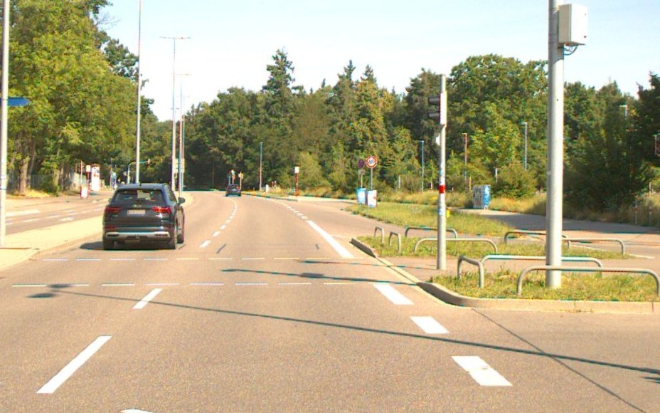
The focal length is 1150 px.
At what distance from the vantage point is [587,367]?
9.65 metres

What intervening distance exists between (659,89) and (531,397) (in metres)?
42.4

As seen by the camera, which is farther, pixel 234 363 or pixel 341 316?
pixel 341 316

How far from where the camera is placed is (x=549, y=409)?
7.81m

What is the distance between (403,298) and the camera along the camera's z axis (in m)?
15.3

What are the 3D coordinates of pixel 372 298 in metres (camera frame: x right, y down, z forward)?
(0.56, 1.16, 15.33)

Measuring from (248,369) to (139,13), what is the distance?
4961cm

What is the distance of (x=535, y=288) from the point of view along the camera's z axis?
50.4ft

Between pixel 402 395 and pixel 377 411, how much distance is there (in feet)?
1.78

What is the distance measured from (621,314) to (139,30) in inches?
1808

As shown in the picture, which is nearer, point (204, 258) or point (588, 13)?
point (588, 13)

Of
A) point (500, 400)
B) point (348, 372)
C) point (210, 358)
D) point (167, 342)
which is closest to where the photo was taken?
point (500, 400)

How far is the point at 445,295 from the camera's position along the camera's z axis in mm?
15823

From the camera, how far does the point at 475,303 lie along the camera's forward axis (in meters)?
14.6

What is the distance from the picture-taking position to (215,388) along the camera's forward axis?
28.5 feet

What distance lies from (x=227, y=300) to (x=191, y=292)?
1.29 m

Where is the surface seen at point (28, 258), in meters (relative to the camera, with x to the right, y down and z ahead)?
(-6.49, 1.08, 24.61)

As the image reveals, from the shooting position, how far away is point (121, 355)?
10.2m

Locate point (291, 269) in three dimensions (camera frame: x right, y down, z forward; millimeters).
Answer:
(-728, 1112, 21394)

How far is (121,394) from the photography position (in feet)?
27.4

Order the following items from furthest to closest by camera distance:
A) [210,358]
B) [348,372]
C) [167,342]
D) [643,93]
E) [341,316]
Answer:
[643,93] > [341,316] > [167,342] > [210,358] > [348,372]

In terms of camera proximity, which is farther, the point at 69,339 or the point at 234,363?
the point at 69,339

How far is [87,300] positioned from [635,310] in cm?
717
